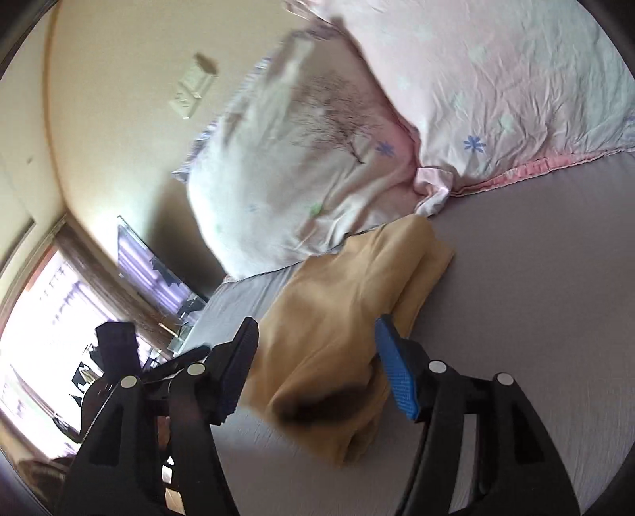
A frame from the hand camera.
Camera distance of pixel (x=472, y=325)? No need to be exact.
16 centimetres, roughly.
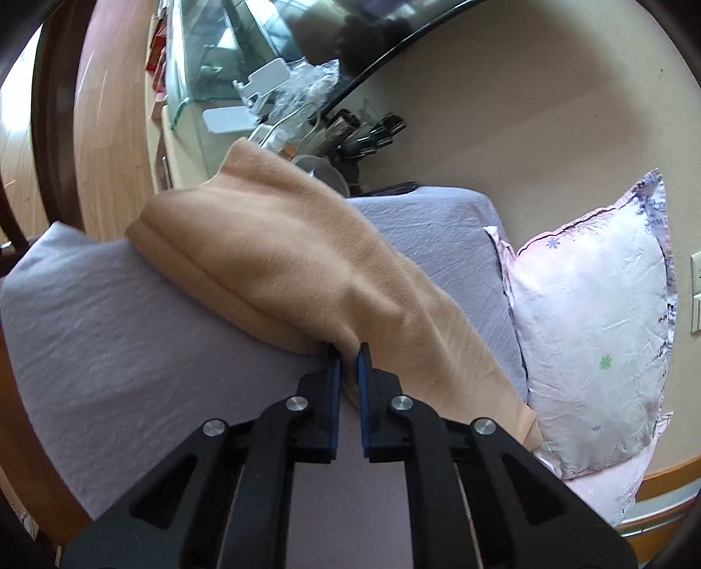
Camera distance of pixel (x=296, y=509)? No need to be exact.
10 centimetres, roughly.
